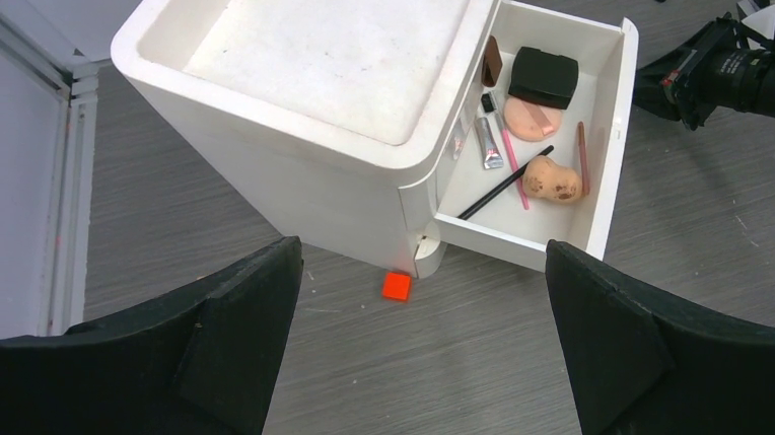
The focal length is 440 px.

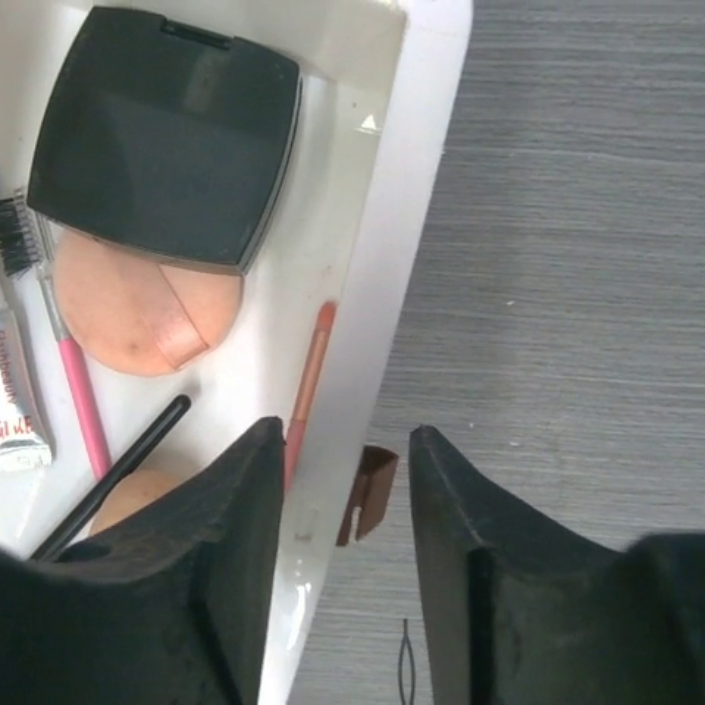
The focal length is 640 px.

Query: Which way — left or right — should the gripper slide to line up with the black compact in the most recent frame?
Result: Left.
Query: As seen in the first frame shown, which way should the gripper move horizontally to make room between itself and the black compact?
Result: Left.
